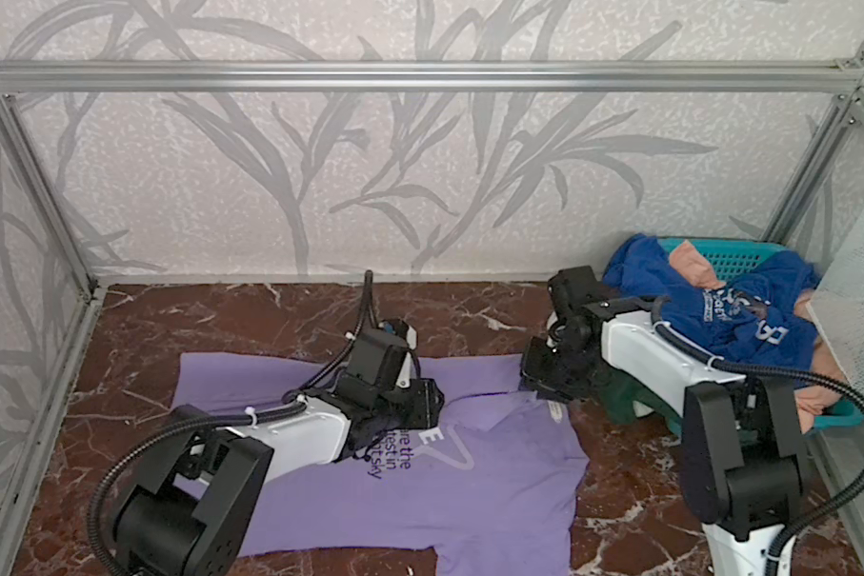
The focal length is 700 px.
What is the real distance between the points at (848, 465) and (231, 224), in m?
1.043
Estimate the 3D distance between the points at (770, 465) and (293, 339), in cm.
74.4
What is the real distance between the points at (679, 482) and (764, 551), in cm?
8.9
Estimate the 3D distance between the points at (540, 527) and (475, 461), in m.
0.130
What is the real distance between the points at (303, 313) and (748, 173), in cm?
76.3
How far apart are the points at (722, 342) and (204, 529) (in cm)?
84.4
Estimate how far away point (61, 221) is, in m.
1.154
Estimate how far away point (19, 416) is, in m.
1.085
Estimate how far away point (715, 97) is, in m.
1.032
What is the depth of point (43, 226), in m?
1.140
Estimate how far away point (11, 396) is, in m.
1.064
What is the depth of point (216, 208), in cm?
117.1
